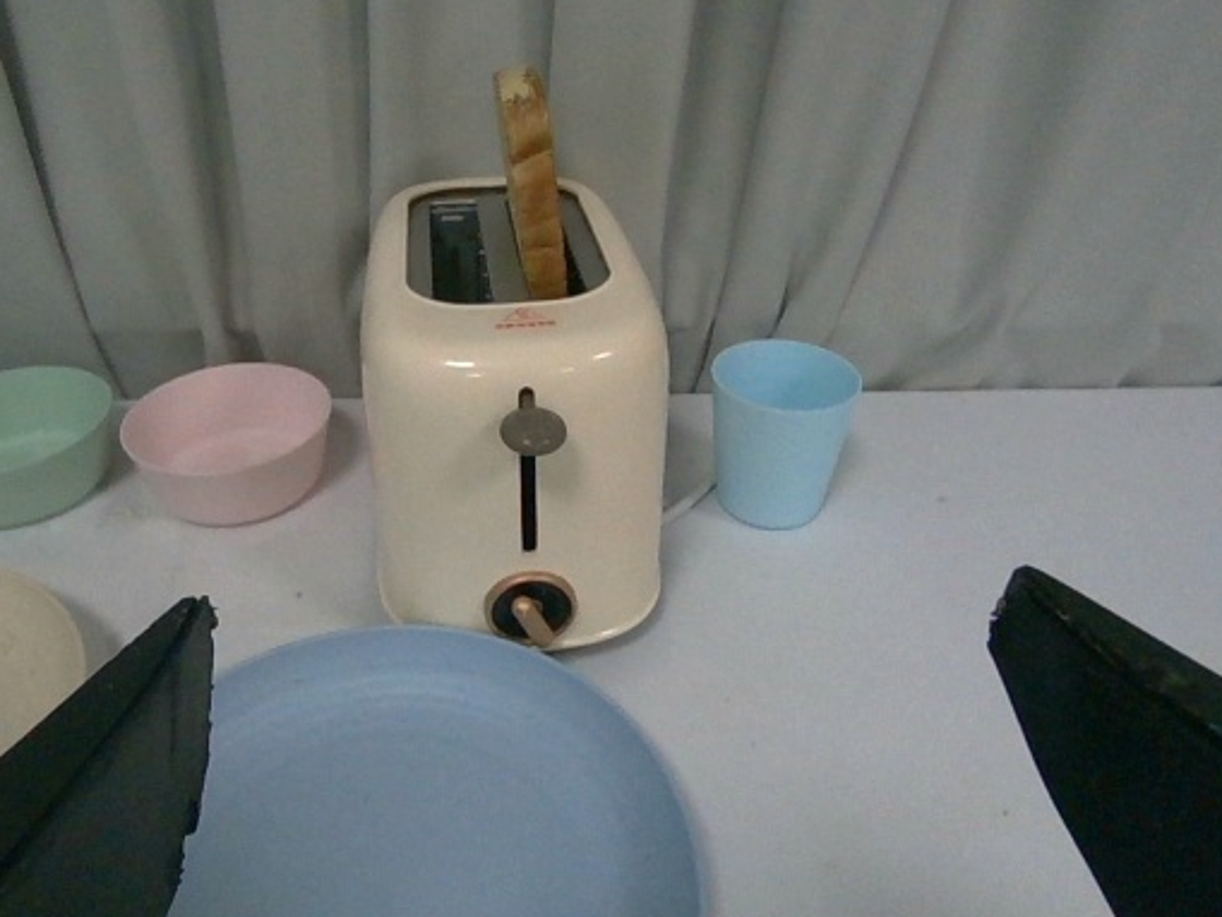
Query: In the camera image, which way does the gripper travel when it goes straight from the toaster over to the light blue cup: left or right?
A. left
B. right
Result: B. right
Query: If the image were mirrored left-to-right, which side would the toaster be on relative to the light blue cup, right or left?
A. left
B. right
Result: B. right
